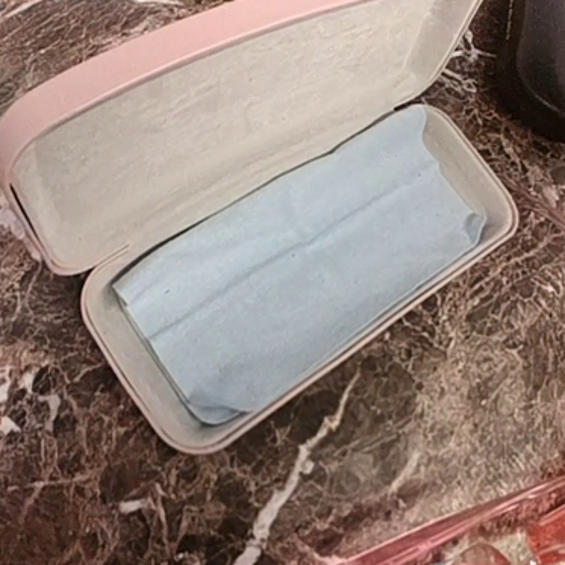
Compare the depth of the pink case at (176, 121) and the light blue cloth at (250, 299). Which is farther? the light blue cloth
